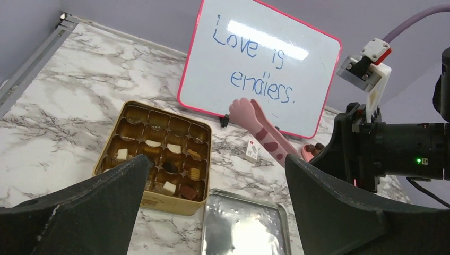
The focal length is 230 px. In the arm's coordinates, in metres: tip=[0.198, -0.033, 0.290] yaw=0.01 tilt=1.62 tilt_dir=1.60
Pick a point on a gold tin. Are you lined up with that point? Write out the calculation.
Gold tin: pixel (146, 123)
Going straight down, the gripper lands: below the image
Error right in the image ≈ -0.053 m
Error up in the image ≈ 0.216 m
Image right, in the arm's axes = (cos(yaw), sin(yaw)) = (cos(0.01), sin(0.01)) = (1.000, 0.010)
Image up, in the arm's axes = (-sin(yaw), cos(yaw)) = (-0.010, 1.000)
Move = error right × image right + error up × image up = -0.053 × (1.000, 0.010) + 0.216 × (-0.010, 1.000) = (-0.055, 0.215) m
Target = tip + move = (0.198, -0.033) + (-0.055, 0.215) = (0.143, 0.182) m
Length of the move = √((-0.055)² + 0.215²) = 0.222 m
Lined up (within 0.02 m)? 0.222 ≥ 0.02, so no
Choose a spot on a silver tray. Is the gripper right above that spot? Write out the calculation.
Silver tray: pixel (245, 229)
Going straight down, the gripper lands: below the image
Error right in the image ≈ 0.178 m
Error up in the image ≈ 0.074 m
Image right, in the arm's axes = (cos(yaw), sin(yaw)) = (cos(0.01), sin(0.01)) = (1.000, 0.010)
Image up, in the arm's axes = (-sin(yaw), cos(yaw)) = (-0.010, 1.000)
Move = error right × image right + error up × image up = 0.178 × (1.000, 0.010) + 0.074 × (-0.010, 1.000) = (0.177, 0.076) m
Target = tip + move = (0.198, -0.033) + (0.177, 0.076) = (0.375, 0.043) m
Length of the move = √(0.177² + 0.076²) = 0.193 m
Lined up (within 0.02 m)? 0.193 ≥ 0.02, so no
